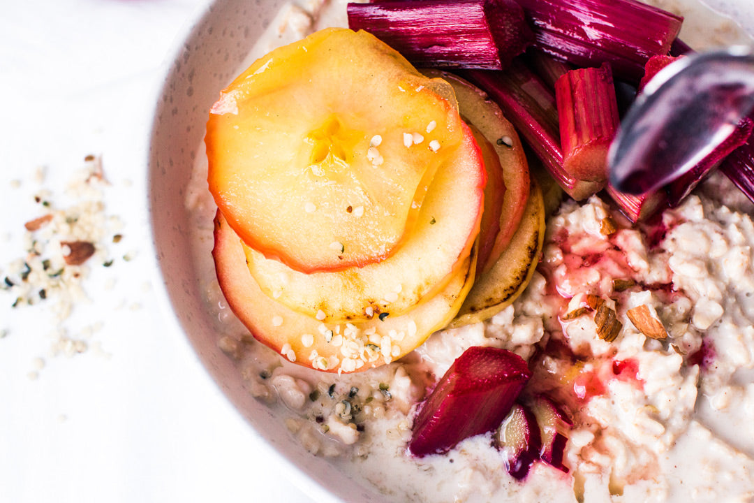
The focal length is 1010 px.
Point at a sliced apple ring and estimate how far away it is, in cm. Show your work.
Position in the image: (320, 334)
Edge pixels: (225, 296), (449, 321)
Size in pixels = sqrt((449 - 225)^2 + (321 - 296)^2) = 225 px
Physical size: about 5.9 cm
Depth = focal length * physical size / size in pixels = 1010 * 5.9 / 225 = 26.5 cm
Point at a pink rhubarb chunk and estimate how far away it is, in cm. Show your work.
Position in the image: (469, 399)
Edge pixels: (412, 452), (517, 355)
Size in pixels = sqrt((517 - 412)^2 + (452 - 355)^2) = 143 px
Physical size: about 3.7 cm
Depth = focal length * physical size / size in pixels = 1010 * 3.7 / 143 = 26.1 cm
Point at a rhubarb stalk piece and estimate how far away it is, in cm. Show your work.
Position in the image: (533, 119)
Edge pixels: (500, 73), (587, 196)
Size in pixels = sqrt((587 - 500)^2 + (196 - 73)^2) = 151 px
Physical size: about 4.1 cm
Depth = focal length * physical size / size in pixels = 1010 * 4.1 / 151 = 27.4 cm
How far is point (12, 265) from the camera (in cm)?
32.4
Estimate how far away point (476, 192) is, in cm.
24.6
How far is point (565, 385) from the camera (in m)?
0.27
